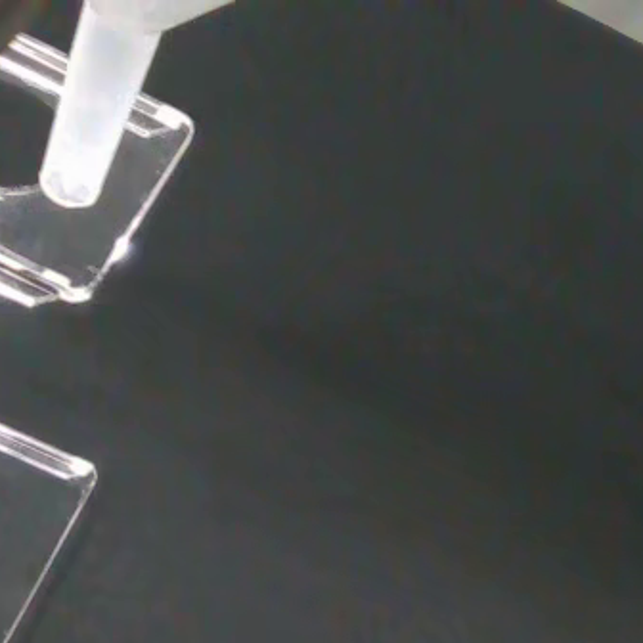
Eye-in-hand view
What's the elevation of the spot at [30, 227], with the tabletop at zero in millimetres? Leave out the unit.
184
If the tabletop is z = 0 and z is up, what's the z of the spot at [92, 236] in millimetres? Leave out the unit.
185
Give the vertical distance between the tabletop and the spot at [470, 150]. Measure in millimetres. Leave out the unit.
0
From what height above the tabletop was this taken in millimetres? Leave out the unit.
388
